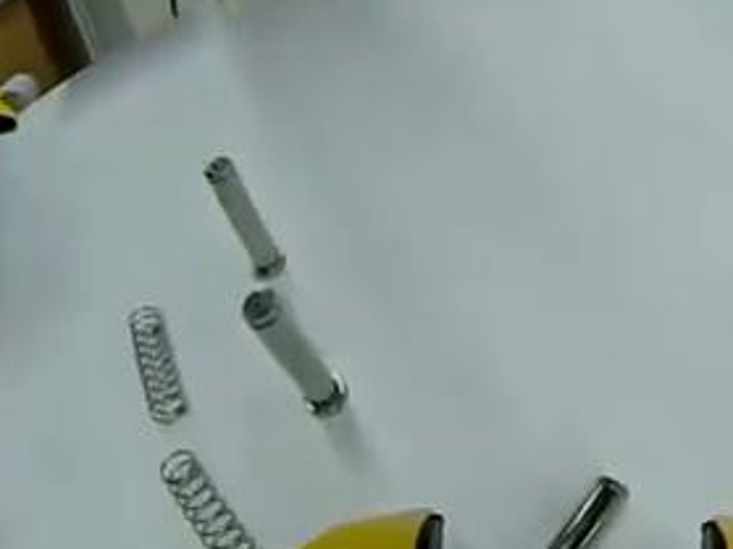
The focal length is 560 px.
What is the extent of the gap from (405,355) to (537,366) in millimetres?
48

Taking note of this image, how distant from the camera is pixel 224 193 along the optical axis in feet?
0.684

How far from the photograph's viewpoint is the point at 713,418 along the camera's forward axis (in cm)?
15.5

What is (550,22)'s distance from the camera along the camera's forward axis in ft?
1.106

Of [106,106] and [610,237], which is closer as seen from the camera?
[610,237]

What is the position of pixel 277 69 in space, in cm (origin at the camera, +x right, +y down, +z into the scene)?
(-6.9, -13.9, 36.9)

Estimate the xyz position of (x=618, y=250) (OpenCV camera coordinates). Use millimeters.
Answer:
(101, -10, 208)

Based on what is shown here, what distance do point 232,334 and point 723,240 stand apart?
211 millimetres

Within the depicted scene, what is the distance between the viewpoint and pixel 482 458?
0.564 ft

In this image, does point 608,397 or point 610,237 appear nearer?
point 608,397

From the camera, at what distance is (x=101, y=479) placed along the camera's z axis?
0.206 m

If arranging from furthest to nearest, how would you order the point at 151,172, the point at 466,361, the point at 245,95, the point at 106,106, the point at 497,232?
the point at 106,106 → the point at 245,95 → the point at 151,172 → the point at 497,232 → the point at 466,361

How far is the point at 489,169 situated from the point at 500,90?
6.8 cm

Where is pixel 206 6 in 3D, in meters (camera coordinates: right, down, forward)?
(-0.181, -0.260, 0.504)

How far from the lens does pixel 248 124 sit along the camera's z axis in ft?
1.083

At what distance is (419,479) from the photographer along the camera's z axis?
0.173 m

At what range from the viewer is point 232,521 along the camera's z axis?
0.594ft

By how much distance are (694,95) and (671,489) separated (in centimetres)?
22.4

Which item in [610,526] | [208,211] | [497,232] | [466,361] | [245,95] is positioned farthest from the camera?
[245,95]

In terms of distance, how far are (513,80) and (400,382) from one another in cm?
19.4

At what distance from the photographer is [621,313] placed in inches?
7.46

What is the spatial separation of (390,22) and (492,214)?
0.216 meters

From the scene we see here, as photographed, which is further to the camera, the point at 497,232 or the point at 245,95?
the point at 245,95
